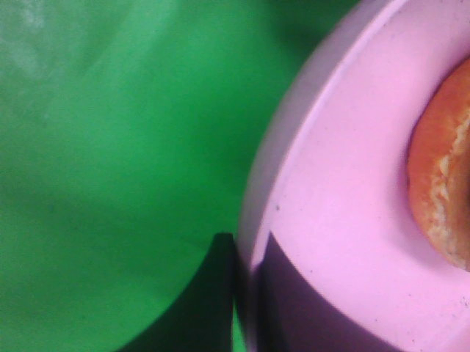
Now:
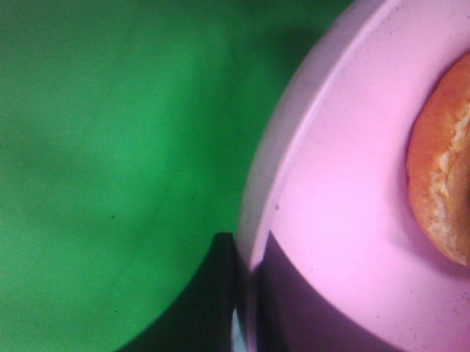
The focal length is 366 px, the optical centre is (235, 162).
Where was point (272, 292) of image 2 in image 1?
on the gripper
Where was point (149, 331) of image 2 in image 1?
on the gripper
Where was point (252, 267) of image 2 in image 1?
on the gripper
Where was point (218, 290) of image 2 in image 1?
on the gripper
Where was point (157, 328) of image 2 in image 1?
on the gripper
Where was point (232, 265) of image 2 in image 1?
on the gripper
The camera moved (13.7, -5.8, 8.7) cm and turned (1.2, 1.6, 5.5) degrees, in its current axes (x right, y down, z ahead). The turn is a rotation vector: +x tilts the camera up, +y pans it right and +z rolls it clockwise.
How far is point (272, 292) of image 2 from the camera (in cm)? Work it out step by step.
In image 1: it moves with the camera, so can't triangulate
Estimated depth ≈ 8.0 cm
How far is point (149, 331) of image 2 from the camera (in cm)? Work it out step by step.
In image 1: it moves with the camera, so can't triangulate
Estimated depth ≈ 6.4 cm
